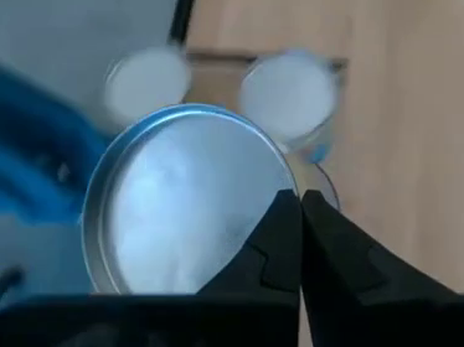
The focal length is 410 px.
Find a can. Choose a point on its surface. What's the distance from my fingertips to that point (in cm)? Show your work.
Where the fingertips would meet: at (304, 206), depth ≈ 10.9 cm
Can: at (192, 171), depth ≈ 12.5 cm
Ahead = object depth - fingertip depth = 12.5 - 10.9 = 1.6 cm
Right of the fingertips ≈ -3.3 cm
Down from the fingertips ≈ -0.8 cm
Straight-line distance = sqrt(ahead^2 + right^2 + down^2) = sqrt(1.6^2 + (-3.3)^2 + (-0.8)^2) = 3.8 cm
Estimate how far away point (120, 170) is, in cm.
12.9
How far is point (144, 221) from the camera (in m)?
0.12
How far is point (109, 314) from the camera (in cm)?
3.5
